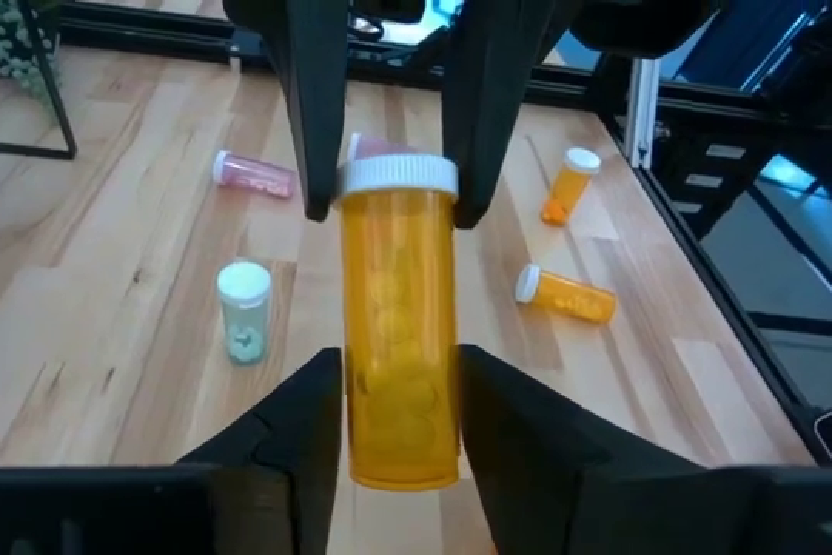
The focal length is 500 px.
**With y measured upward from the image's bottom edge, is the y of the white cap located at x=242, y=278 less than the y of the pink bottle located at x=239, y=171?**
Yes.

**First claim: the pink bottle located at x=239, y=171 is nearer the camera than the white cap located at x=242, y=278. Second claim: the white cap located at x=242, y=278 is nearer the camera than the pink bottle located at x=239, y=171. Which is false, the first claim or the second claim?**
The first claim.

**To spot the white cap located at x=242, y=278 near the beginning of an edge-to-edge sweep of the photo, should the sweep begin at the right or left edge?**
Left.

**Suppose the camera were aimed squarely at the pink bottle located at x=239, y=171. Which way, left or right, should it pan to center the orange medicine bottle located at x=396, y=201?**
Right.

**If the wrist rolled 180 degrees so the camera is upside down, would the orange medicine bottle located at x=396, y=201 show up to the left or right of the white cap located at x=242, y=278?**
Left.

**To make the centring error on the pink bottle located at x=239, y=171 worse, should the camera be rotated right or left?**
Right.

